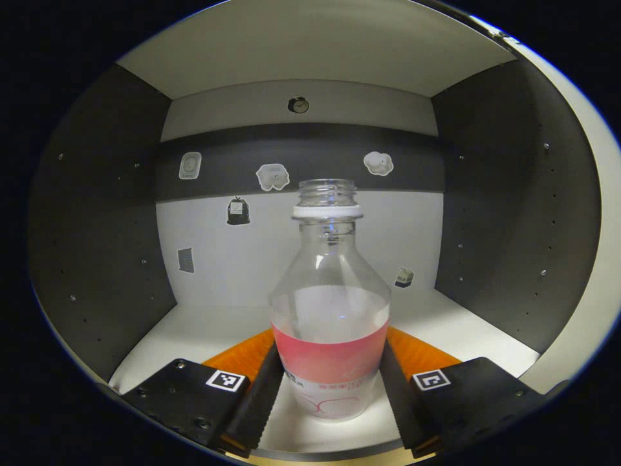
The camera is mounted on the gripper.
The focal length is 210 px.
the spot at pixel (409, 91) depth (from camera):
26 cm
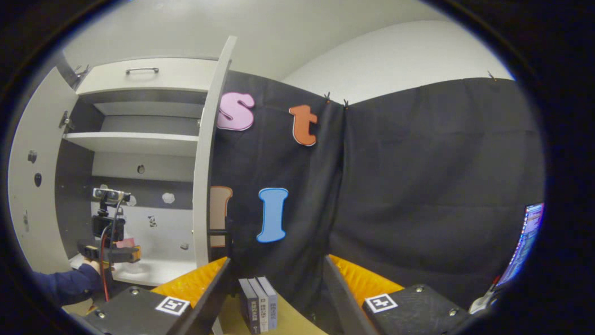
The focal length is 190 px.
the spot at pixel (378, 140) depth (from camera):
88 cm
